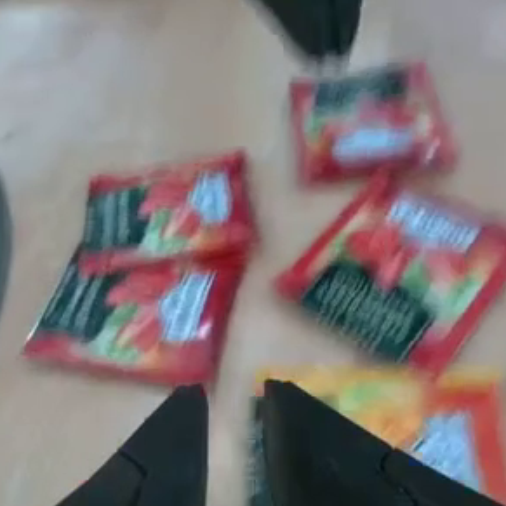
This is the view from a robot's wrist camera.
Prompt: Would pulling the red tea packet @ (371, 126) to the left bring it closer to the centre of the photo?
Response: yes

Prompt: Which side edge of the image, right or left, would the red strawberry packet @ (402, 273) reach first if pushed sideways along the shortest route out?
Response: right

